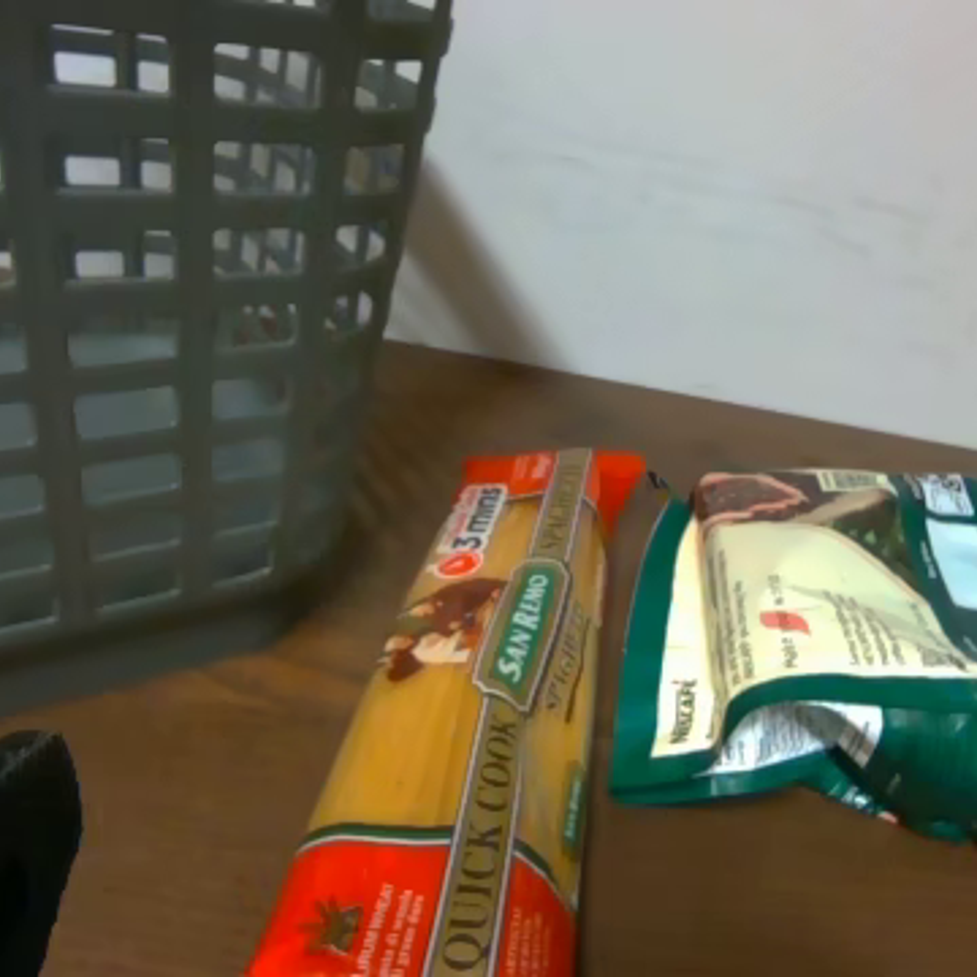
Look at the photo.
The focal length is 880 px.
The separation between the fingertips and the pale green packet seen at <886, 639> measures 227 millimeters.
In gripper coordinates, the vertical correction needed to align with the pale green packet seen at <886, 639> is 99 millimeters down.
